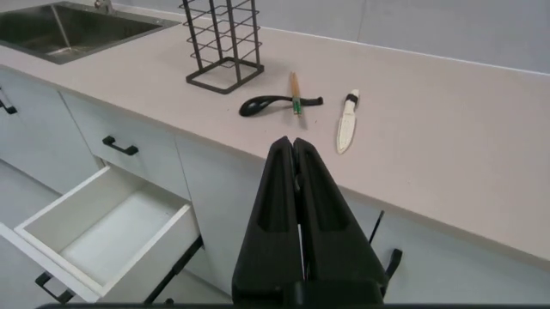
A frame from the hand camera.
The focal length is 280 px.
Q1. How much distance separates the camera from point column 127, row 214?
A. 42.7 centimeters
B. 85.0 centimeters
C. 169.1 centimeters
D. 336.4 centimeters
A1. B. 85.0 centimeters

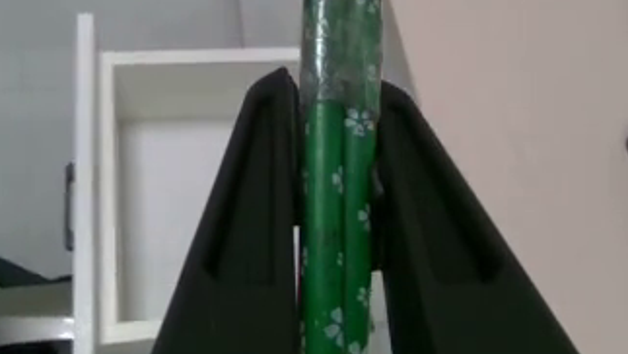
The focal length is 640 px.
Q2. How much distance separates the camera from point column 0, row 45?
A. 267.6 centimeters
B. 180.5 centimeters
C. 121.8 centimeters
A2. C. 121.8 centimeters

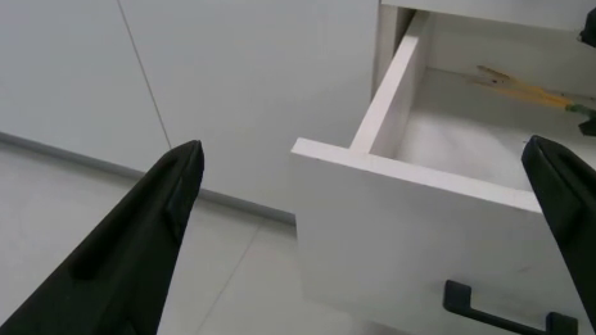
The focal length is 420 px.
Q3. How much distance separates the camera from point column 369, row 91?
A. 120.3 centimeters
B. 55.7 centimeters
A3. B. 55.7 centimeters

